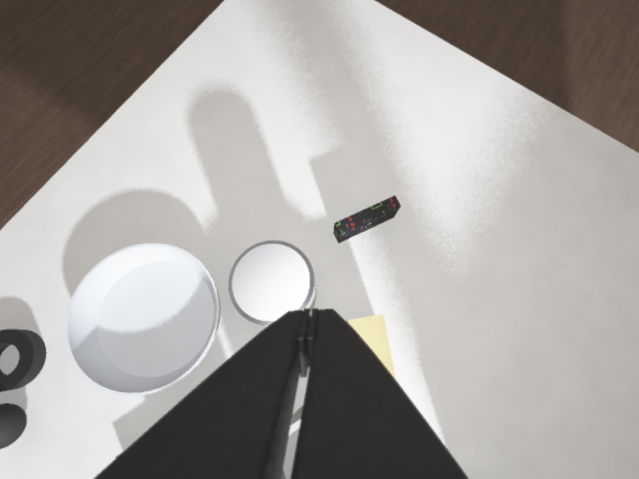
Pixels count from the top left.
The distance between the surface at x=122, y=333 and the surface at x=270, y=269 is 20.1 cm.
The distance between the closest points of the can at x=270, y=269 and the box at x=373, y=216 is 4.7 cm.
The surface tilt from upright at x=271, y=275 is 90°.
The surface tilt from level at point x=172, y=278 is 0°.
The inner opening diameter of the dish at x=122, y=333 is 14.2 cm.
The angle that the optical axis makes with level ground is 77°.
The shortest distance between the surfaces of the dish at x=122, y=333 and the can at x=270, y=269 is 2.5 cm.
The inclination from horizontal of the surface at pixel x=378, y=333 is 0°.
